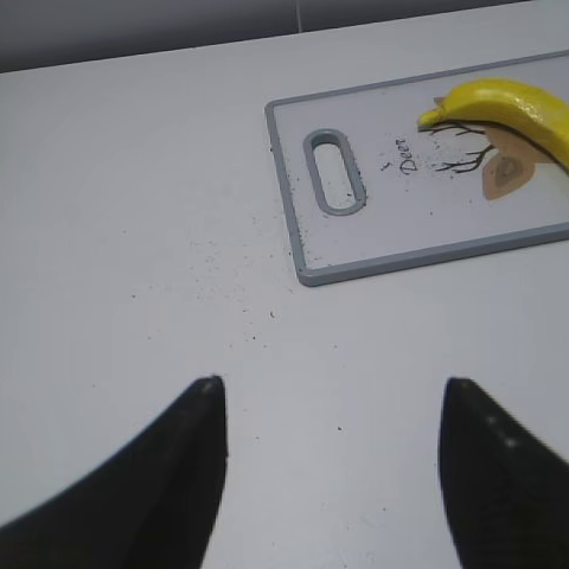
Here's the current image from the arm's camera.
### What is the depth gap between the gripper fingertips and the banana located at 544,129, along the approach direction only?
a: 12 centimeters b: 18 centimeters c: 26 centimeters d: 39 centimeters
d: 39 centimeters

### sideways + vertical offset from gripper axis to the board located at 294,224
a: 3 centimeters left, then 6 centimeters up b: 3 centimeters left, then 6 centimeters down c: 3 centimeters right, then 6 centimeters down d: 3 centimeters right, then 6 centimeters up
b: 3 centimeters left, then 6 centimeters down

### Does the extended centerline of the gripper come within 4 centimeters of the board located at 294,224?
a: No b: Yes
a: No

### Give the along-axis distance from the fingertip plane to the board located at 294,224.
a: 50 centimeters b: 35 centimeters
b: 35 centimeters

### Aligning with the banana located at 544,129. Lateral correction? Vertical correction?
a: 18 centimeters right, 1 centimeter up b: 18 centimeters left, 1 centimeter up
a: 18 centimeters right, 1 centimeter up

